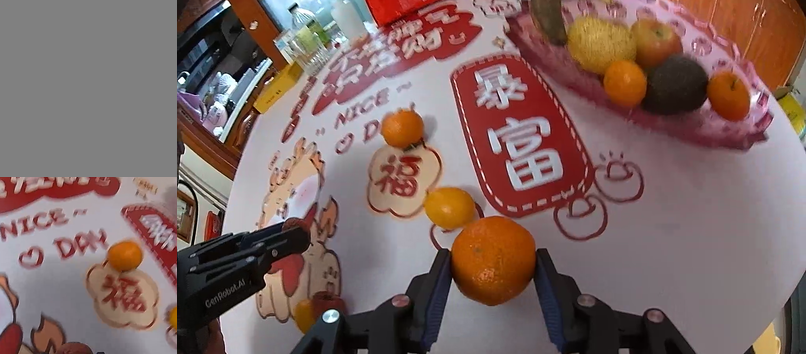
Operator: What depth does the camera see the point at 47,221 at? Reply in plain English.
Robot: Maybe 0.256 m.
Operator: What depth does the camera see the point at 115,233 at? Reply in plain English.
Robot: Maybe 0.262 m.
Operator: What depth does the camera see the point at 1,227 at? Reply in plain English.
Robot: Maybe 0.240 m.
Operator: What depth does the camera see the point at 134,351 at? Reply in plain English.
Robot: Maybe 0.174 m.
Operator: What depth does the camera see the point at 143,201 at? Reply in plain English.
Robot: Maybe 0.327 m.
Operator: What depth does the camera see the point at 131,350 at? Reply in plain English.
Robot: Maybe 0.174 m.
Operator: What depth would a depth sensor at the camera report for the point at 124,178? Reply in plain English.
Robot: It's roughly 0.368 m from the lens.
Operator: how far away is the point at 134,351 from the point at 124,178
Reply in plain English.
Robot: Estimated: 0.333 m.
